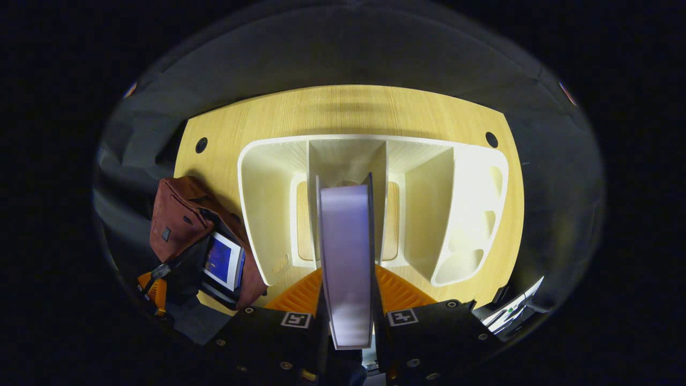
1. What distance separates the blue-covered book at pixel (222, 260) from the camera?
Roughly 30.3 centimetres from the viewpoint.
2. If I'm looking through this camera, how far away is the spot at pixel (385, 191)?
Roughly 17.4 centimetres.
3. Estimate the distance from the camera to the spot at pixel (275, 250).
I'd estimate 27.2 centimetres.
